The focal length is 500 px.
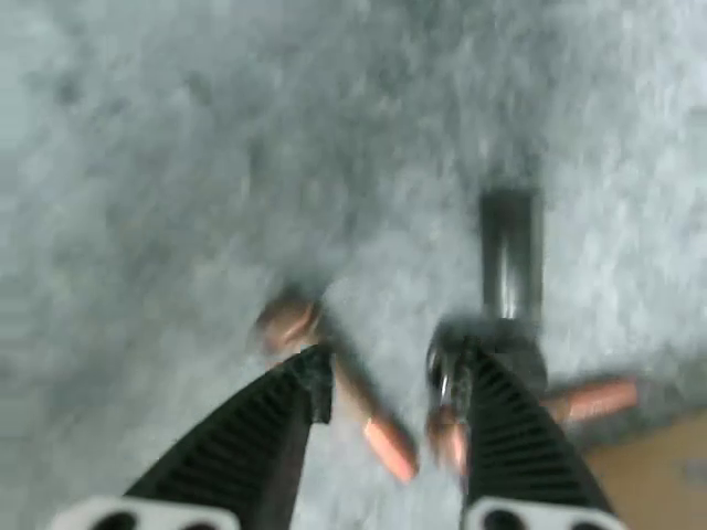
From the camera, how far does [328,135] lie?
14.4 cm

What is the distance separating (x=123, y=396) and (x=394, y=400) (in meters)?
0.08

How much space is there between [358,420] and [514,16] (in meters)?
0.13

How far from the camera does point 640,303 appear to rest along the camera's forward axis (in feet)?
0.57

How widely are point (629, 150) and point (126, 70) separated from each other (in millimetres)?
152

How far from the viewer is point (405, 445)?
0.17 metres

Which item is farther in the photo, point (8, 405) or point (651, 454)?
point (651, 454)

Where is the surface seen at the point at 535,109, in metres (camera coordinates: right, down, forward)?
(0.052, -0.048, 0.153)

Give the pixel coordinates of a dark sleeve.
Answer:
(509, 258)

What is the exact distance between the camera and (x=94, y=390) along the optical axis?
0.484ft

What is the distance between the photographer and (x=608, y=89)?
0.16 meters

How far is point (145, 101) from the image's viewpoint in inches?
5.32

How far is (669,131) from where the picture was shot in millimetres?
162

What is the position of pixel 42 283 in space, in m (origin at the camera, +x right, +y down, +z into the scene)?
(-0.090, 0.005, 0.140)

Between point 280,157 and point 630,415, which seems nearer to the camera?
point 280,157

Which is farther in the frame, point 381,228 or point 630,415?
point 630,415

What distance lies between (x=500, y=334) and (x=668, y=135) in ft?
0.28

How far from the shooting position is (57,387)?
0.477 ft
